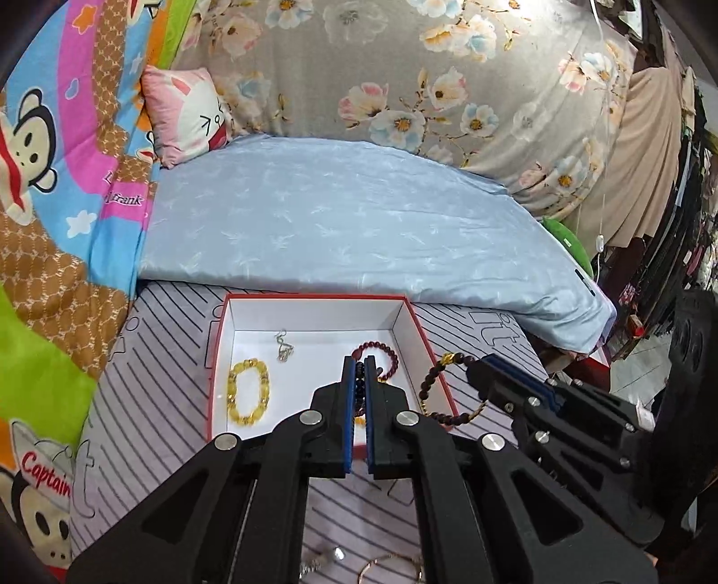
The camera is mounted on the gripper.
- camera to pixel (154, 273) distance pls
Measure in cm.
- about 33.8 cm
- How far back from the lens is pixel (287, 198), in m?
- about 0.568 m
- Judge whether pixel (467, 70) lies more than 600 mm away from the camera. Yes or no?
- yes
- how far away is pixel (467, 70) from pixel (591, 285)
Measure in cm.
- about 89.4 cm
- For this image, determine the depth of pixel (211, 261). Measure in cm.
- about 37.0 cm
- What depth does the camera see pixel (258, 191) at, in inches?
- about 22.5 in
